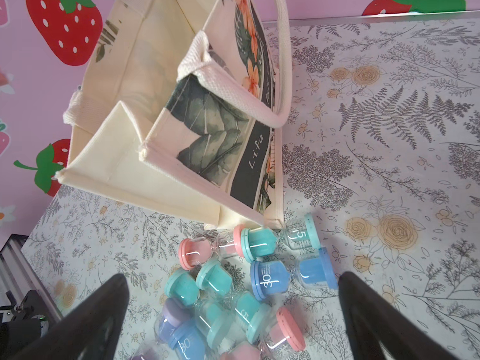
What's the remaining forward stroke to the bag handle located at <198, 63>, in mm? 82 millimeters
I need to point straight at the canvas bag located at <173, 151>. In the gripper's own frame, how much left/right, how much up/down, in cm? left 4.1 centimeters, up 3.2 centimeters
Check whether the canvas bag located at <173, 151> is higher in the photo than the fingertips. yes
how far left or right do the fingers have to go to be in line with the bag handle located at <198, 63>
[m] left 0.022 meters
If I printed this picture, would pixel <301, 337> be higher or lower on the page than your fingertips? lower
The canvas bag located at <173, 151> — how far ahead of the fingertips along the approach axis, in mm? 70 millimeters
